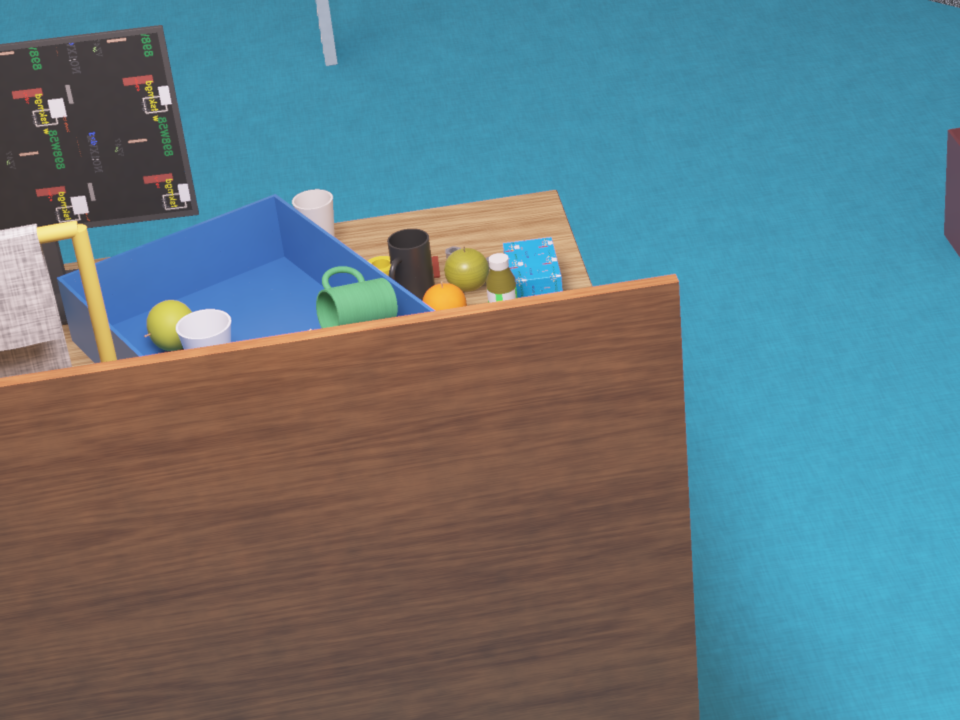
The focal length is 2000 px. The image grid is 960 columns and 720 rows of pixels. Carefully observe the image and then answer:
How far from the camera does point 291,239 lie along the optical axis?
3.36 metres

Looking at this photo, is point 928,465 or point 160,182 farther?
point 928,465

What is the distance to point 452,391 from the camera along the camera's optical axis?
2523 mm

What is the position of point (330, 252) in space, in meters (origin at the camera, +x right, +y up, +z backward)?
(-0.242, 0.174, -3.239)

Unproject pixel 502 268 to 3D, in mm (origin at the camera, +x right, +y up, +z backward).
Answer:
(35, 141, -3091)

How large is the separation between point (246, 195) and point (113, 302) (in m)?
1.73

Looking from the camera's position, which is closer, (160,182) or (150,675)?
(150,675)

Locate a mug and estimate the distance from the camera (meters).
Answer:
(411,260), 3.204 meters

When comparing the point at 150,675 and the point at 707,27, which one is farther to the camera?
the point at 707,27

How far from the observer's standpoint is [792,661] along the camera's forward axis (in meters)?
3.37

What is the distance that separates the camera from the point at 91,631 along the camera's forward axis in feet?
8.68

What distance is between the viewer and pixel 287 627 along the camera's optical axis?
8.820ft

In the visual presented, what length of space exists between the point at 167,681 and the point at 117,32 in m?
1.04

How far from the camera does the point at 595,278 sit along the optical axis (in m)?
4.47

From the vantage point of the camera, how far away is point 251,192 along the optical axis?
4.97 meters

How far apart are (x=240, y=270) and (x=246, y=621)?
868 millimetres

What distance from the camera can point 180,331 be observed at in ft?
10.18

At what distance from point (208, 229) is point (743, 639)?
114.1 centimetres
